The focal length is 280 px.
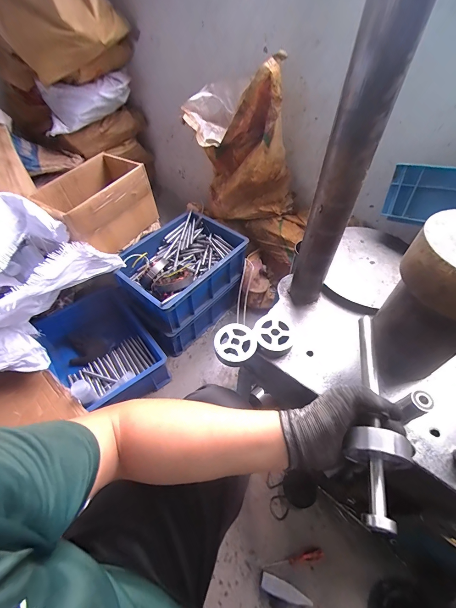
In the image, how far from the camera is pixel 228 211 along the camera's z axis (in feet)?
3.75

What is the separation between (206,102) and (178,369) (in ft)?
3.12

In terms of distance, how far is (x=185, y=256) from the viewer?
1.06 metres

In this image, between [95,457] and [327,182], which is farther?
[327,182]

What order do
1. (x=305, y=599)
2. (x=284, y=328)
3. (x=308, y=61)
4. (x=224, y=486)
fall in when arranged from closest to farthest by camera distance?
1. (x=224, y=486)
2. (x=284, y=328)
3. (x=305, y=599)
4. (x=308, y=61)

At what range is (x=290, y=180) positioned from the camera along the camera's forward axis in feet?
3.60

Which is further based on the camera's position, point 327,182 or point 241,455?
point 327,182

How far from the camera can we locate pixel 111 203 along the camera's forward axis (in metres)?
0.87

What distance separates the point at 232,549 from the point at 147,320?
678 millimetres

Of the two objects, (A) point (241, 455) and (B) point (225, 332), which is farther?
(B) point (225, 332)

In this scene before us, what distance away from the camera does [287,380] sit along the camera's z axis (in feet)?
1.94

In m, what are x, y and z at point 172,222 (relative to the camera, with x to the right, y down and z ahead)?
(-0.207, -0.307, 1.065)

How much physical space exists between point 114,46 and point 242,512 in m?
1.74

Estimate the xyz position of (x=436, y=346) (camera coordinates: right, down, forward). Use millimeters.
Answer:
(326, 67, 444)

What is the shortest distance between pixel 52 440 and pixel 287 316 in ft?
1.48

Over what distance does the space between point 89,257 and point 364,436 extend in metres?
0.77

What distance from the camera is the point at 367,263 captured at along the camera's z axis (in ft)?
2.21

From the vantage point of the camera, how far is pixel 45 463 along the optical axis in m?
0.26

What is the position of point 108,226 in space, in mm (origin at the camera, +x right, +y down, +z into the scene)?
(-376, -244, 897)

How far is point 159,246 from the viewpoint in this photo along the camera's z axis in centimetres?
107.0

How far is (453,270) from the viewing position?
33.1cm

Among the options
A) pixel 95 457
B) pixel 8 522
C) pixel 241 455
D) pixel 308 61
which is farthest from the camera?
pixel 308 61

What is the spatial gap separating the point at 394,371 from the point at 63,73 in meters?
1.49
